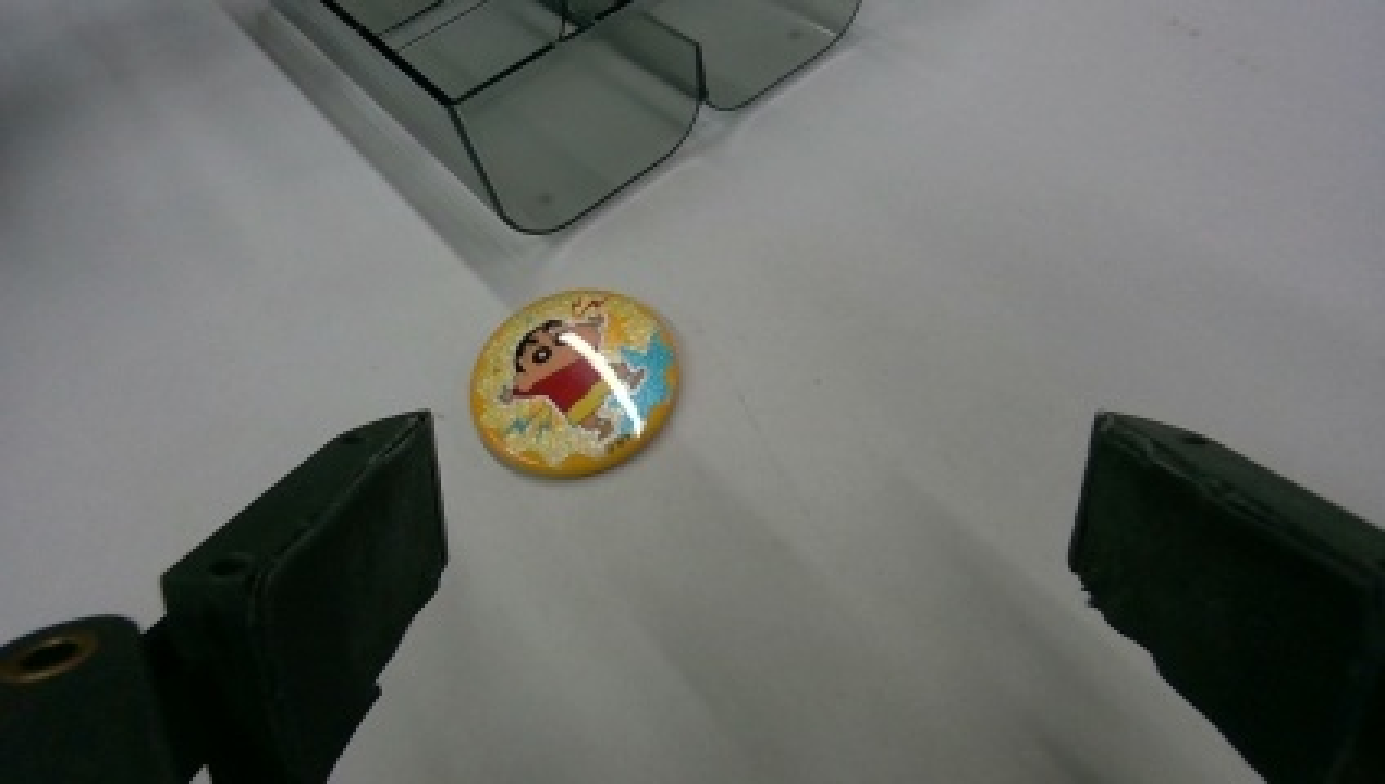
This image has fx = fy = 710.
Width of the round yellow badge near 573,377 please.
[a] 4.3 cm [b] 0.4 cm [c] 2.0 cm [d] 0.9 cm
[a]
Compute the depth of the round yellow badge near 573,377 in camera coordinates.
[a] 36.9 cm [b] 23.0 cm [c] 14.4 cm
[c]
